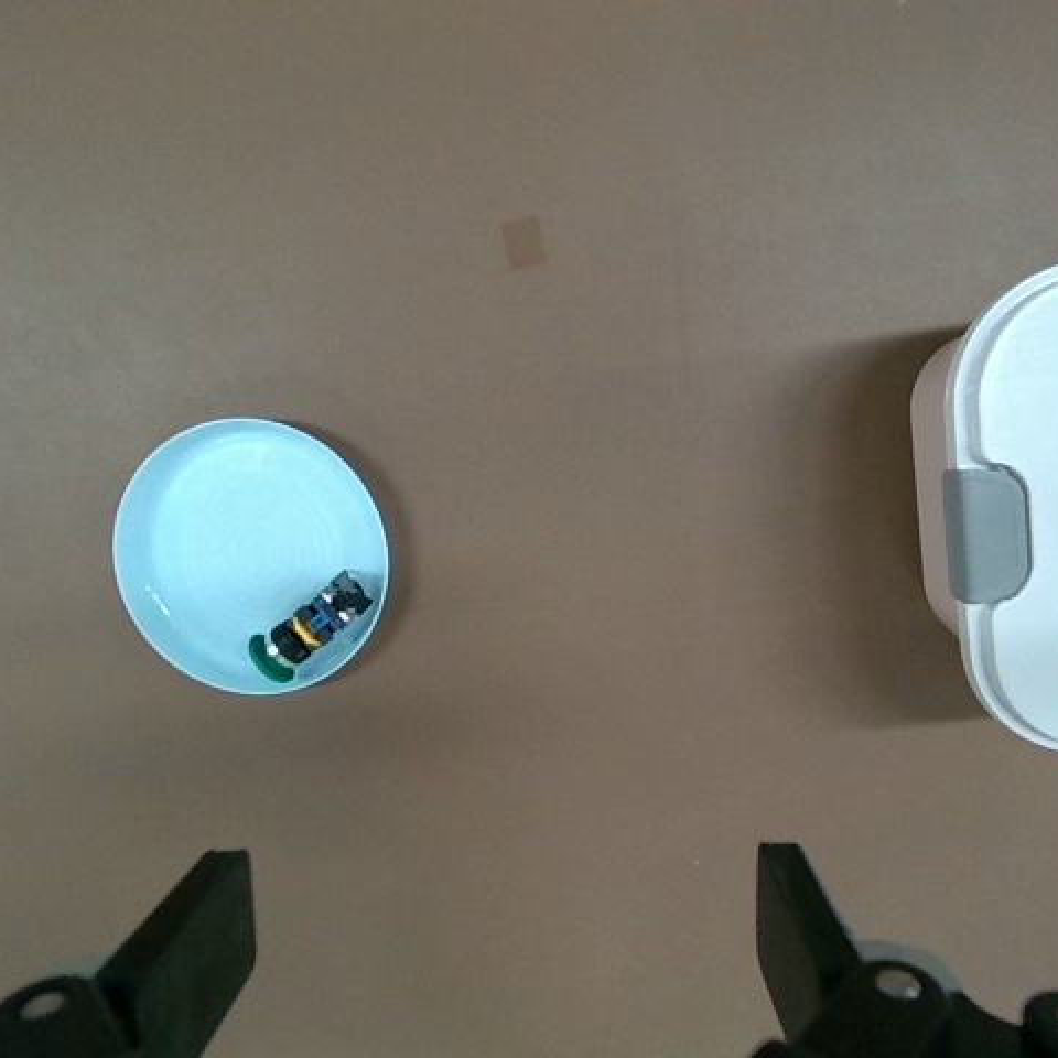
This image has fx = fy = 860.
Q1. how wide is the plate @ (241,516), more than 36cm? Return a boolean.
A1. false

